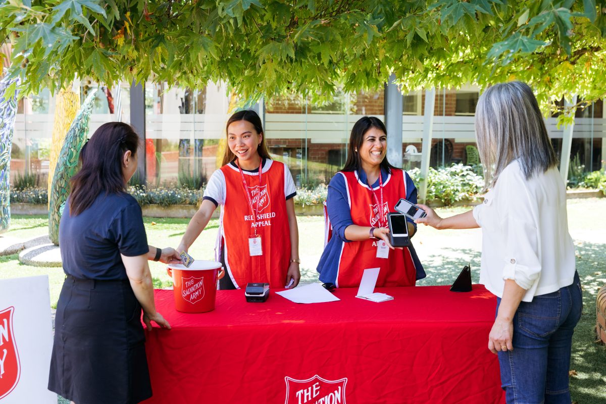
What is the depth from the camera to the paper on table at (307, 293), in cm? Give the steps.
Edges: (275, 292), (339, 300)
True span parallel to the image plane ≈ 36.0 cm
Apparent span = √((339 - 275)² + (300 - 292)²) = 64 px
Focal length ≈ 550 px
Depth = focal length · true span / apparent span = 550 · 36.0 / 64 = 309.4 cm
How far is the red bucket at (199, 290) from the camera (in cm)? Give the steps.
Edges: (167, 272), (224, 272)
True span parallel to the image plane ≈ 28.0 cm
Apparent span = 224 - 167 = 57 px
Depth = focal length · true span / apparent span = 550 · 28.0 / 57 = 270.2 cm
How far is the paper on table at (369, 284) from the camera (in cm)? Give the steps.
Edges: (379, 267), (357, 297)
True span parallel to the image plane ≈ 20.8 cm
Apparent span = √((379 - 357)² + (297 - 267)²) = 37 px
Depth = focal length · true span / apparent span = 550 · 20.8 / 37 = 309.2 cm
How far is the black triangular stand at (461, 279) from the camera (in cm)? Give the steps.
Edges: (467, 264), (467, 292)
True span parallel to the image plane ≈ 16.0 cm
Apparent span = 292 - 264 = 28 px
Depth = focal length · true span / apparent span = 550 · 16.0 / 28 = 314.3 cm
